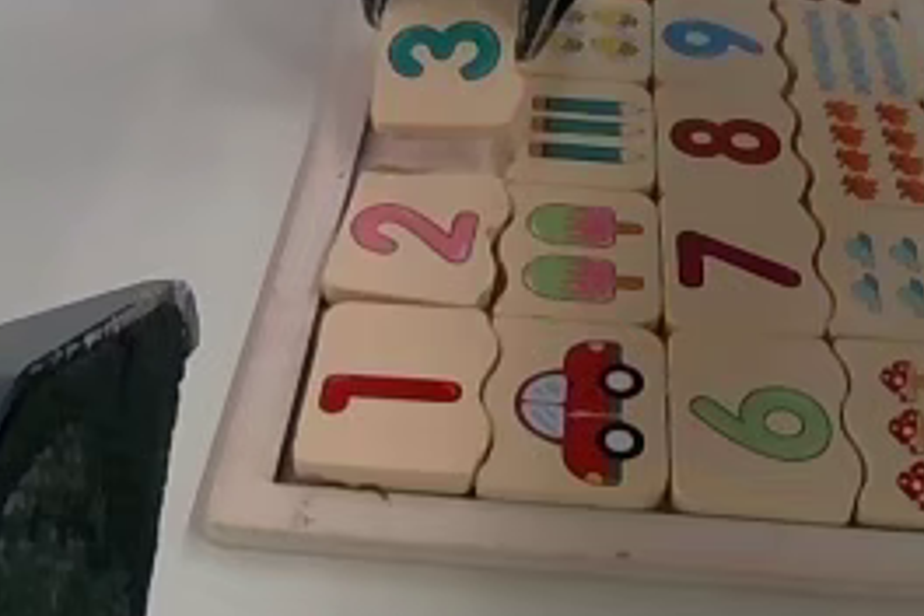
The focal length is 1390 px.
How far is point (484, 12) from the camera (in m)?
0.276
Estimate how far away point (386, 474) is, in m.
0.200
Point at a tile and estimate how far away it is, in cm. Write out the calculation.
Position in the image: (575, 390)
Edges: (489, 407), (664, 420)
Apparent span = √((664 - 489)² + (420 - 407)²) = 175 px
Real span ≈ 2.7 cm
Depth = focal length · real span / apparent span = 1390 · 2.7 / 175 = 21.4 cm
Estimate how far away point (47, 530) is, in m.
0.074
